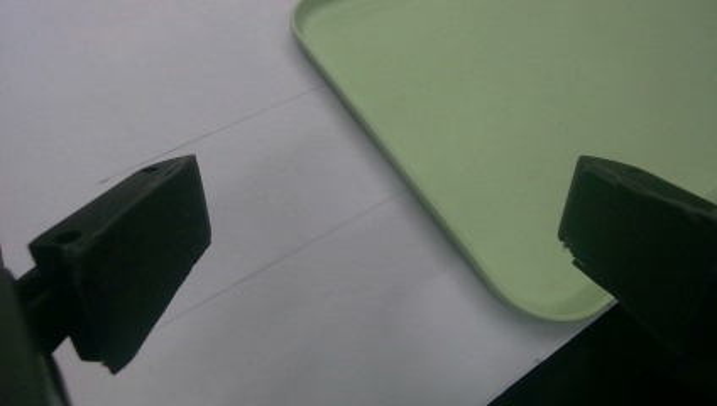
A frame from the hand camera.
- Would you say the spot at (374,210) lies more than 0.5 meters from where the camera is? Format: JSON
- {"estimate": false}
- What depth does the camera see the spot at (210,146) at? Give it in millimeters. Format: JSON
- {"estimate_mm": 212}
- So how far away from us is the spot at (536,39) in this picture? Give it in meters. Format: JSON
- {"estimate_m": 0.261}
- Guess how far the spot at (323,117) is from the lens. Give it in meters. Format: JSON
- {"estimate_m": 0.225}
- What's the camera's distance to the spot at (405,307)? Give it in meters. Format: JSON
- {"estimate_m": 0.176}
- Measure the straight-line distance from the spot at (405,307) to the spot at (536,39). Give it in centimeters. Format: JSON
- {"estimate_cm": 21.5}
